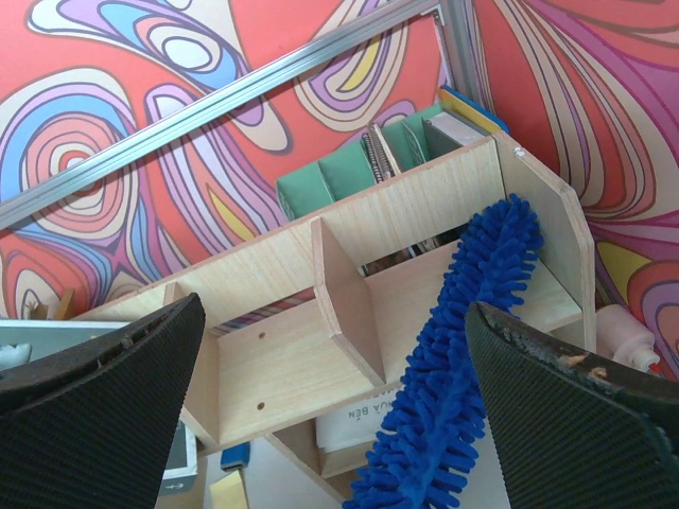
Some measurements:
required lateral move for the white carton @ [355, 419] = right
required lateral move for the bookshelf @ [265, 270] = left
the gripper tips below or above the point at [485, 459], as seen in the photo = above
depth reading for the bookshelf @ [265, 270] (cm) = 45.8
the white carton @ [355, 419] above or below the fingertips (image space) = below
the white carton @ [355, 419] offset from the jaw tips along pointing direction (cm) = 9.2
